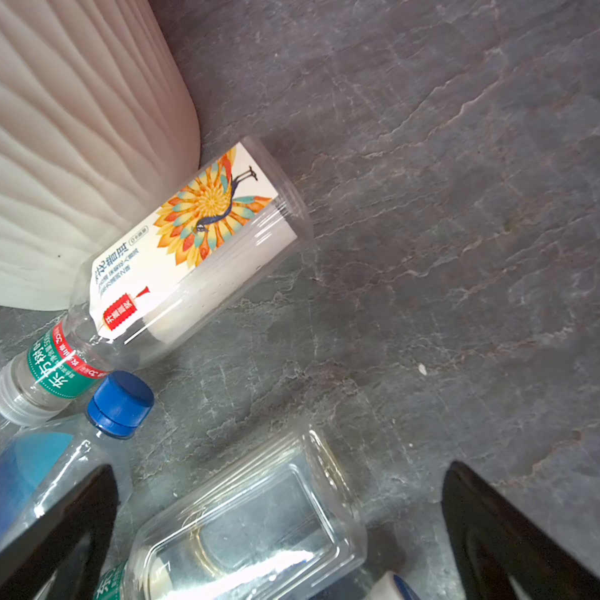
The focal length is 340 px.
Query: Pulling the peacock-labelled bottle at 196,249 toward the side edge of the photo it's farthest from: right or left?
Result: Right
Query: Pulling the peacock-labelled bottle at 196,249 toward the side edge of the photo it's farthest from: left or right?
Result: Right
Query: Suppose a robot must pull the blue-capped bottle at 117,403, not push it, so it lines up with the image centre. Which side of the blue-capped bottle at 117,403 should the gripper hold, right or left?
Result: Right
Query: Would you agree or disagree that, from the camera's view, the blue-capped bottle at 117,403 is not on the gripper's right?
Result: Agree
